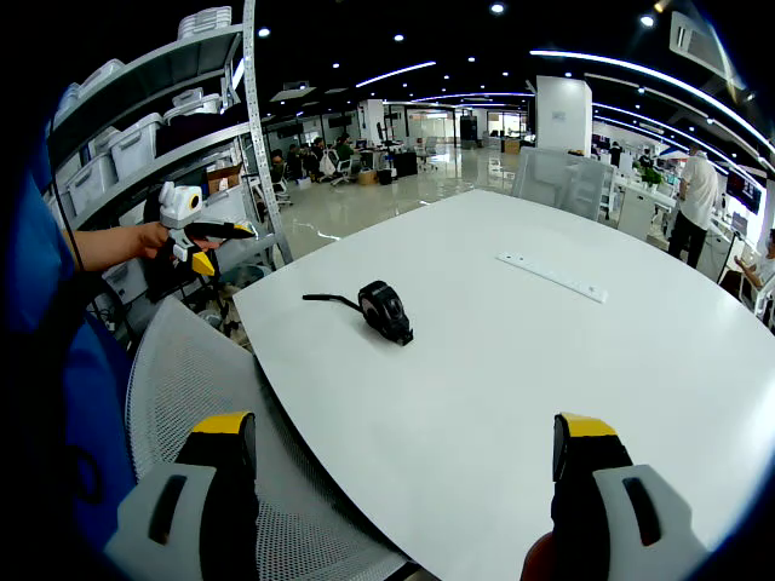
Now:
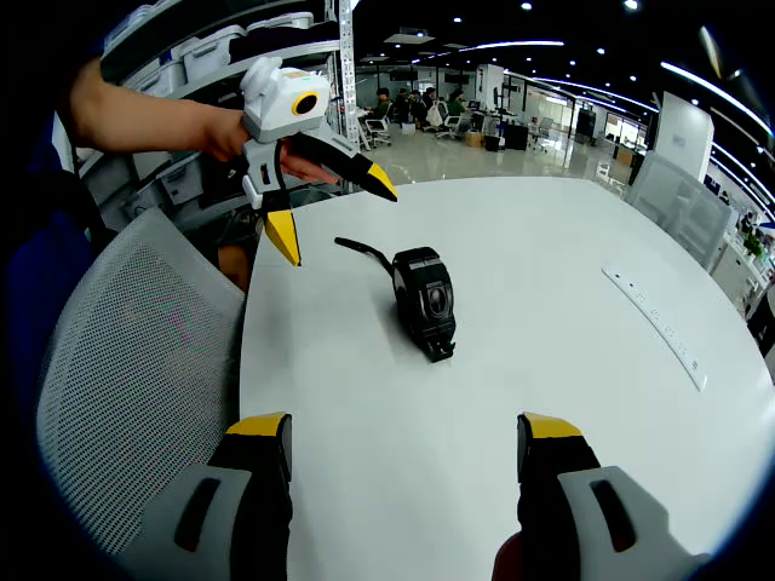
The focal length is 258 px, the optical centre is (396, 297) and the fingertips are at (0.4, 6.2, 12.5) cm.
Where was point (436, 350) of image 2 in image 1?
[403, 338]
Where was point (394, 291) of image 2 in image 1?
[362, 314]
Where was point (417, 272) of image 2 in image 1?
[378, 296]
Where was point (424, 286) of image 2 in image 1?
[385, 301]
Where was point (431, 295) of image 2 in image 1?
[390, 305]
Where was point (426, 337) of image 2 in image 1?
[395, 331]
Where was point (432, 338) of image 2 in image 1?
[398, 331]
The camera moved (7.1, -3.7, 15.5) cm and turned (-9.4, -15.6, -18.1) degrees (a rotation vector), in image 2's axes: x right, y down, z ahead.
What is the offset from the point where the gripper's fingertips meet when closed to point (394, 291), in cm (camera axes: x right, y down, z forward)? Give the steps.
Same point in image 1: (362, 314)
Lens distortion: small
With the camera's turn undone = (362, 314) rotated by (9.4, 15.6, 18.1) degrees = (435, 272)
Shift in x = 435 - 394 = 41 px
Pixels from centre = 435 - 396 = 39 px
Depth = (focal length · move right - pixels from centre · move ahead) / shift = (258 · 7.1 - 39 · 15.5) / 41 = (1831.8 - 604.5) / 41 = 1227.3 / 41 = 29.9 cm
Right of the camera = (x - centre x) · depth / focal length = (394 - 396) · 29.9 / 258 = -0.2 cm
Down from the camera = (y - centre y) · depth / focal length = (291 - 297) · 29.9 / 258 = -0.7 cm
From the fingertips = (right, down, depth) - fingertips = (-0.2, -0.7, 29.9) - (0.4, 6.2, 12.5) = (-0.6, -6.9, 17.4) cm
Would closing now pinch that exact spot? no
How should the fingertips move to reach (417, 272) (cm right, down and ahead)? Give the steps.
Same point in image 1: (378, 296)
Lens distortion: small
With the camera's turn undone = (378, 296) rotated by (9.4, 15.6, 18.1) degrees = (456, 259)
Shift in x = 456 - 417 = 39 px
Pixels from centre = 456 - 396 = 60 px
Depth = (focal length · move right - pixels from centre · move ahead) / shift = (258 · 7.1 - 60 · 15.5) / 39 = (1831.8 - 930) / 39 = 901.8 / 39 = 23.1 cm
Right of the camera = (x - centre x) · depth / focal length = (417 - 396) · 23.1 / 258 = 1.9 cm
Down from the camera = (y - centre y) · depth / focal length = (272 - 297) · 23.1 / 258 = -2.2 cm
From the fingertips = (right, down, depth) - fingertips = (1.9, -2.2, 23.1) - (0.4, 6.2, 12.5) = (1.5, -8.4, 10.6) cm
Would closing now pinch that exact spot? no
